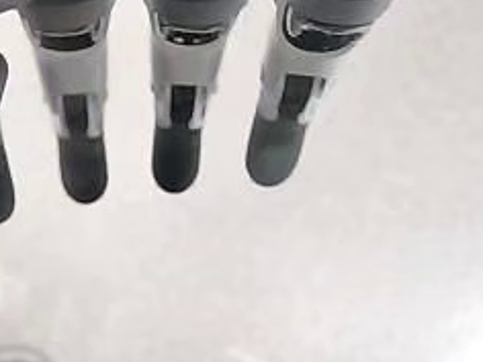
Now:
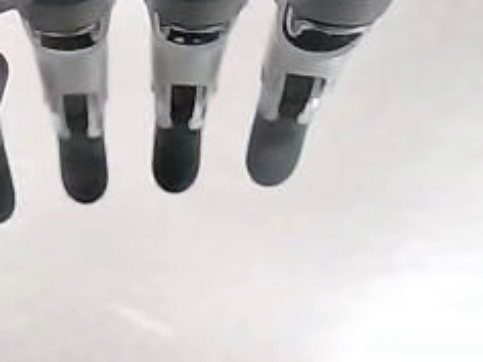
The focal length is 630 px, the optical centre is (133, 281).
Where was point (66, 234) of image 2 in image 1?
[180, 262]
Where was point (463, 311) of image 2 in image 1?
out of view
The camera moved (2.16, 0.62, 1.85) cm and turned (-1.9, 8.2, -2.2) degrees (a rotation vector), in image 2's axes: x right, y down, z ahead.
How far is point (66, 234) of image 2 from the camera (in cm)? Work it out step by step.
Match in image 1: (180, 262)
Lens distortion: small
Without the rotation = (180, 262) rotated by (1.9, -8.2, 2.2) degrees = (91, 241)
Disparity in x = 91 - 66 = 25 px
Pixels from centre = 91 - 133 = -42 px
Depth = (focal length × move right - pixels from centre × move ahead) / disparity = (630 × 2.16 - (-42) × 1.85) / 25 = (1360.8 - (-77.7)) / 25 = 1438.5 / 25 = 57.5 cm
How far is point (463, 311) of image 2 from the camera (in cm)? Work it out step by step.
Match in image 1: out of view, so can't triangulate
Estimated depth ≈ 53.0 cm
